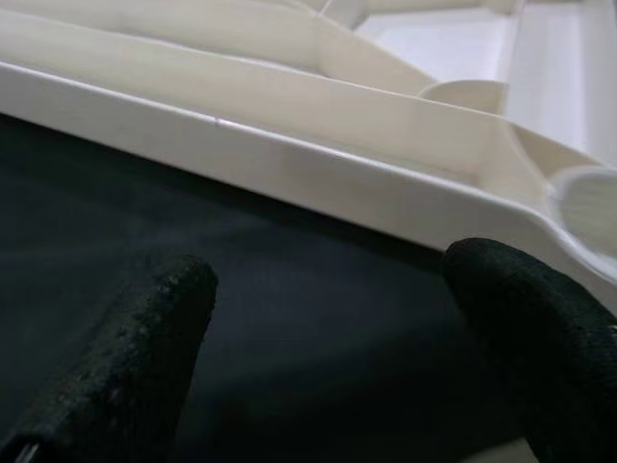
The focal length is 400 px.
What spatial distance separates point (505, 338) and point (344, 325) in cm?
7.6

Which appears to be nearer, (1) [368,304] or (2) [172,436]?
(2) [172,436]

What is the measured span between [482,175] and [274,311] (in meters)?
0.108

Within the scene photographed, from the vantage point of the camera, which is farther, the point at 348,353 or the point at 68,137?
the point at 68,137

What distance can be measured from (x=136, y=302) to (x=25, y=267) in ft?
0.440

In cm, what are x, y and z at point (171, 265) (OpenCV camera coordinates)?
(-3.0, 0.7, 8.7)

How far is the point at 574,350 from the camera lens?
62mm

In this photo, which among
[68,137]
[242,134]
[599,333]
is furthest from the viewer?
[68,137]

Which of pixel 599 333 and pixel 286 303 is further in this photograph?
pixel 286 303

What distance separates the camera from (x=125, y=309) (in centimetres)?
6.9

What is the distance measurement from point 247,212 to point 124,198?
0.062 metres

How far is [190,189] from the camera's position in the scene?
7.49 inches

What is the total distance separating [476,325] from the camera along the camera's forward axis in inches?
3.47

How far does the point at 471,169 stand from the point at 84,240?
17.6 centimetres

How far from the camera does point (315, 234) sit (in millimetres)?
171

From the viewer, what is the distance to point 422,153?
0.181m

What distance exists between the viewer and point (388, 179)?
0.436ft

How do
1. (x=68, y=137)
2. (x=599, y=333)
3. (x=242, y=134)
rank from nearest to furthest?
(x=599, y=333)
(x=242, y=134)
(x=68, y=137)

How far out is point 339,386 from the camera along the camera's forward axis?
13.9 cm

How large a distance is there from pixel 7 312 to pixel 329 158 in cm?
14.1

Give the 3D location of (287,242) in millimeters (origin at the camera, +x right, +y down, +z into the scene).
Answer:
(-9, 4, 170)

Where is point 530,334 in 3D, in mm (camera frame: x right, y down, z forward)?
(40, 19, 71)

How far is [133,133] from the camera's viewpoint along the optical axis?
0.171 meters
